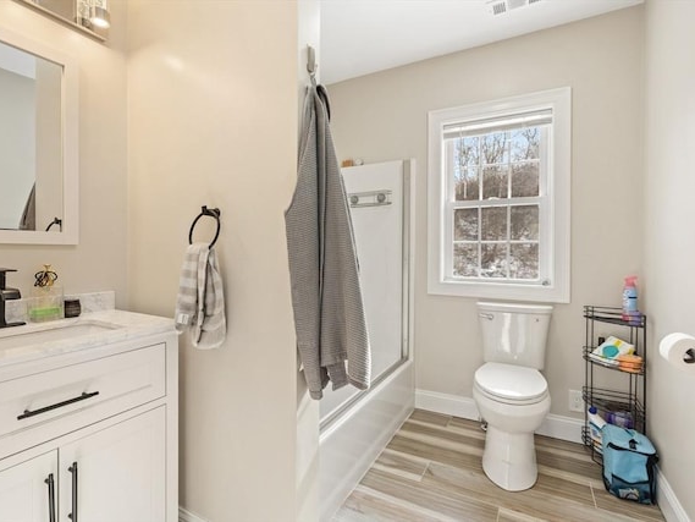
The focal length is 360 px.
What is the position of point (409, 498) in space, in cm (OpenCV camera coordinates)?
(29, 110, 169)

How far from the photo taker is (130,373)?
3.89 feet

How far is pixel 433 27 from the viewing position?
7.14ft

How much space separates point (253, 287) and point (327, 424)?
723 mm

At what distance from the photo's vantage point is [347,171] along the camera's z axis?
273 centimetres

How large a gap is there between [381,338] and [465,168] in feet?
4.39

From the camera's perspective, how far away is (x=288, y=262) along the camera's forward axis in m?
1.17

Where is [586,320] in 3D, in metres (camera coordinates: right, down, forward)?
(1.40, 0.35, 2.15)

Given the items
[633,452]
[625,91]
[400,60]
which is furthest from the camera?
[400,60]

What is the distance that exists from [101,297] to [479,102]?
2.43 meters

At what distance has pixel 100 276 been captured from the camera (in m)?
1.55

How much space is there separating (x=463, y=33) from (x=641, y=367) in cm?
211

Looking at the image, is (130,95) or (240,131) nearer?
(240,131)

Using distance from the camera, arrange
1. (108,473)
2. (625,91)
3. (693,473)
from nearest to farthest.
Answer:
(108,473), (693,473), (625,91)

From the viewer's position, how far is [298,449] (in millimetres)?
1238

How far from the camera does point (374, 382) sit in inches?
83.0

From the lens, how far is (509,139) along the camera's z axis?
240cm

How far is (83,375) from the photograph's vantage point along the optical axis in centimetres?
106

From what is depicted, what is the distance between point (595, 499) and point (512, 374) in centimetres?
62

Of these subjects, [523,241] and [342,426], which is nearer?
[342,426]

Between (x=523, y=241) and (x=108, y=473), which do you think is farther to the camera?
(x=523, y=241)

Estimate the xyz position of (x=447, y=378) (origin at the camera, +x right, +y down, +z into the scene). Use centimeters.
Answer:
(69, 81, 252)

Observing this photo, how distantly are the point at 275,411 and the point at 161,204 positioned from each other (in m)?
0.99
